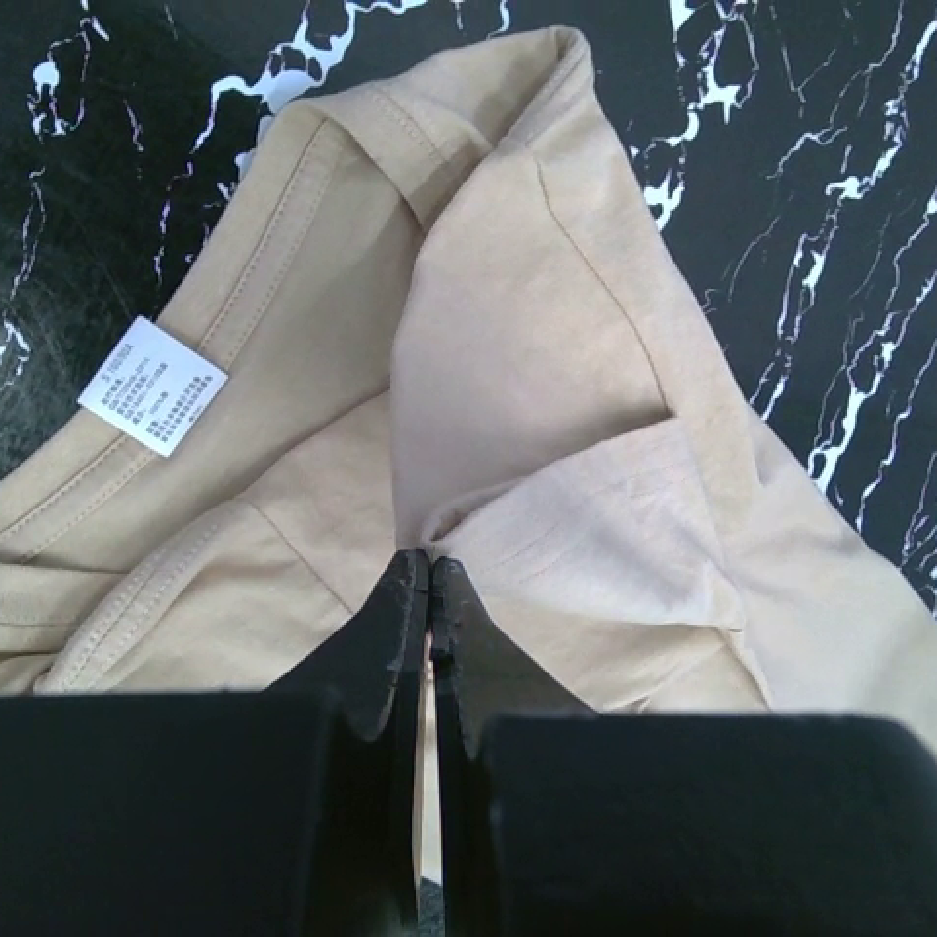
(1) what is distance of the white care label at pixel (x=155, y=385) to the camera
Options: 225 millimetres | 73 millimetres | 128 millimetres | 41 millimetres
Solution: 225 millimetres
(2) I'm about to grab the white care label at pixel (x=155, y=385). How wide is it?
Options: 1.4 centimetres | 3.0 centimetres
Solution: 3.0 centimetres
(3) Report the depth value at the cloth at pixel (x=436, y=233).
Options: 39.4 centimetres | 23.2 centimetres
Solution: 23.2 centimetres
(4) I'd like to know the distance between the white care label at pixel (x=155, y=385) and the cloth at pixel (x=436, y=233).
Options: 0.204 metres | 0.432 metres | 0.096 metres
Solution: 0.096 metres
